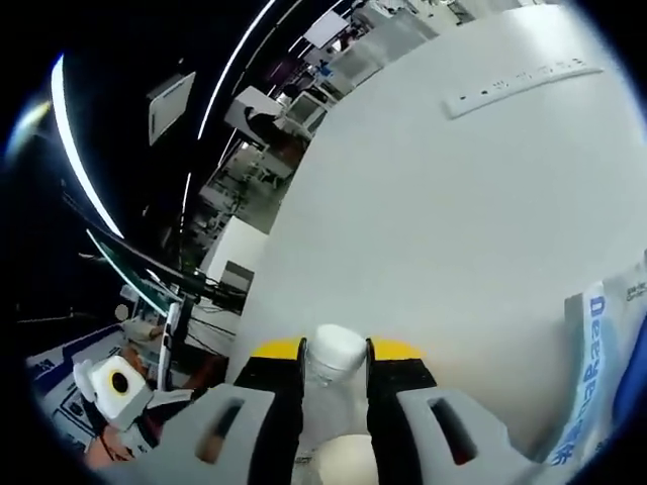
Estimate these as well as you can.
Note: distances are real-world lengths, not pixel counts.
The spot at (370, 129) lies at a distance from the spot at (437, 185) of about 24.5 centimeters.
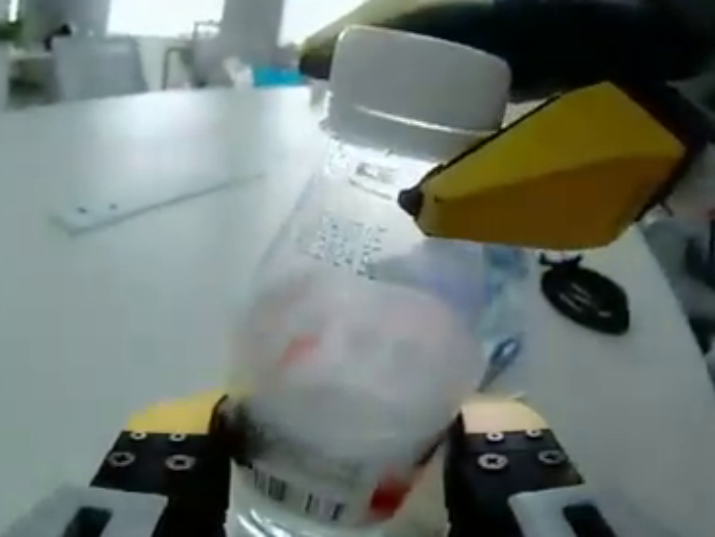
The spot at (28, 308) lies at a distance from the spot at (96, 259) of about 8.0 centimeters.
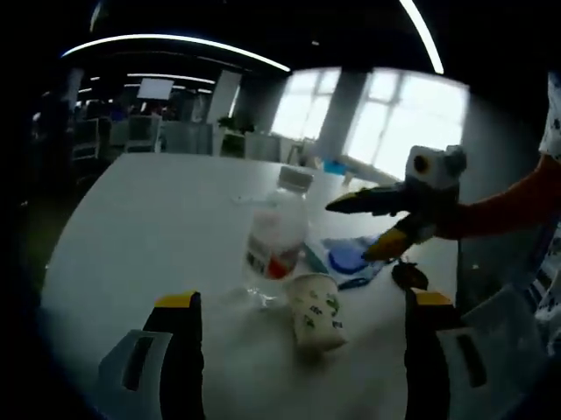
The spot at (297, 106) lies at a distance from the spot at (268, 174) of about 351.4 centimeters.
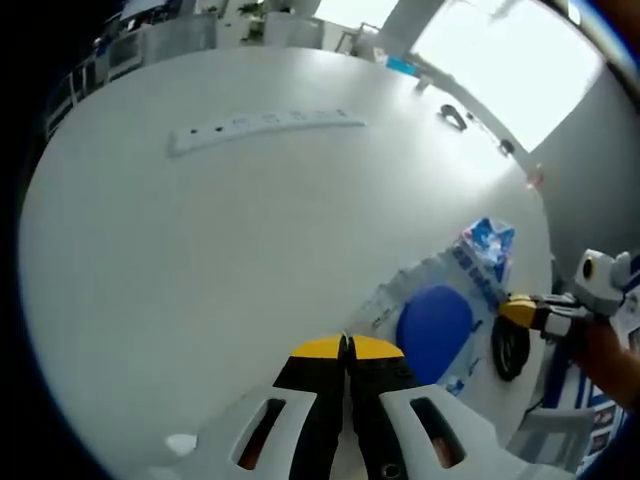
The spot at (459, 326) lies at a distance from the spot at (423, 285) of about 5.8 centimeters.
